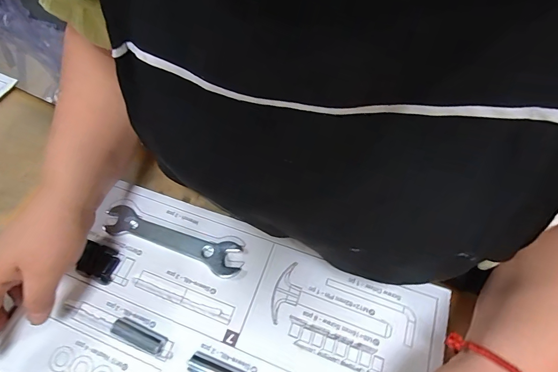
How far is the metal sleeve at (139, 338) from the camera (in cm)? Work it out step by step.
Edges: (113, 323), (163, 349)
Real size across the view ≈ 5.0 cm
Size in pixels = sqrt((163 - 113)^2 + (349 - 323)^2) = 56 px
Focal length ≈ 350 px
Distance = focal length * real size / size in pixels = 350 * 5.0 / 56 = 31.2 cm
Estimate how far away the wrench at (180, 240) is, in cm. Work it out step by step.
Edges: (108, 215), (242, 261)
Real size across the view ≈ 14.5 cm
Size in pixels = sqrt((242 - 108)^2 + (261 - 215)^2) = 142 px
Distance = focal length * real size / size in pixels = 350 * 14.5 / 142 = 35.7 cm
